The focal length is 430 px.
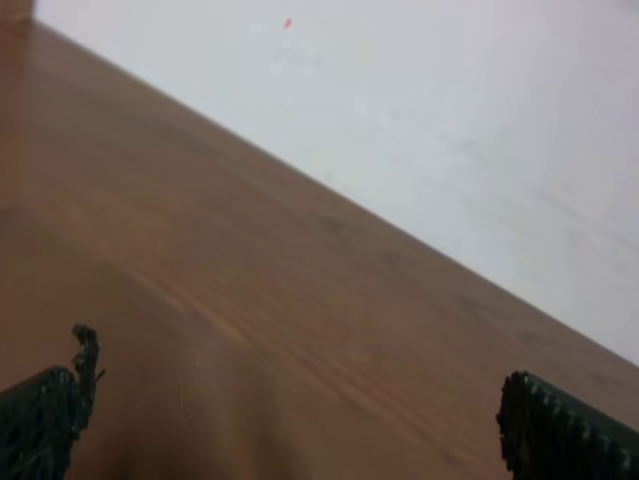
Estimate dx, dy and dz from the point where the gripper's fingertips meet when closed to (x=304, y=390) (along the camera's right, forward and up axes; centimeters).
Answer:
(-0.5, 22.3, -7.7)

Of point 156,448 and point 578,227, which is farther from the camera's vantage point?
point 578,227

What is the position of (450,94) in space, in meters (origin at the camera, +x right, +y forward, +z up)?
(0.164, 0.552, 0.183)

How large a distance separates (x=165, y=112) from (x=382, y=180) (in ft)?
1.021

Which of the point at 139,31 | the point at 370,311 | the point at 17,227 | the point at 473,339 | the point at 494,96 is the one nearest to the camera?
the point at 17,227

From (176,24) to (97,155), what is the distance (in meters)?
0.259

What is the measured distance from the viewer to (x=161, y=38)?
0.584 m

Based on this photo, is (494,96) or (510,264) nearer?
(494,96)

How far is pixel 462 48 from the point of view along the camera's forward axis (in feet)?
1.737

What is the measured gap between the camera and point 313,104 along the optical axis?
0.587 meters

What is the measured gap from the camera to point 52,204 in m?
0.338

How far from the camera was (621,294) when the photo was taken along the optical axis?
2.055 ft

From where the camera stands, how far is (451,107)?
55.9 cm

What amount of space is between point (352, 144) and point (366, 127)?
0.101 feet

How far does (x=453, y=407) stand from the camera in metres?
0.385

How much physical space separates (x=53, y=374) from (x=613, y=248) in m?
0.685

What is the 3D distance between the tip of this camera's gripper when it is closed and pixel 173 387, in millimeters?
202

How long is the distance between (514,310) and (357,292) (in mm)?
277

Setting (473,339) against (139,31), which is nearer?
(473,339)

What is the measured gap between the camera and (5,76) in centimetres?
45.2

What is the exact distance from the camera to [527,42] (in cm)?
51.5

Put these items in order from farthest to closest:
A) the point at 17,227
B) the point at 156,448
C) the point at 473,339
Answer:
the point at 473,339, the point at 17,227, the point at 156,448

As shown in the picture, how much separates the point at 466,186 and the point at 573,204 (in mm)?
138

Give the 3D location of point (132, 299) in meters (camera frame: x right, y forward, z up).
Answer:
(-0.135, 0.304, -0.043)

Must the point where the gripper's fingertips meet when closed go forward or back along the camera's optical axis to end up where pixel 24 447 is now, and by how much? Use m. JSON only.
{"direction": "back", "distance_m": 0.020}

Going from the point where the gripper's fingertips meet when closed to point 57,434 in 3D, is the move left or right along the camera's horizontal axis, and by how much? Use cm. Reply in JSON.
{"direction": "left", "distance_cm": 4.7}

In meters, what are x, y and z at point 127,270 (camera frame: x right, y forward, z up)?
(-0.148, 0.323, -0.023)
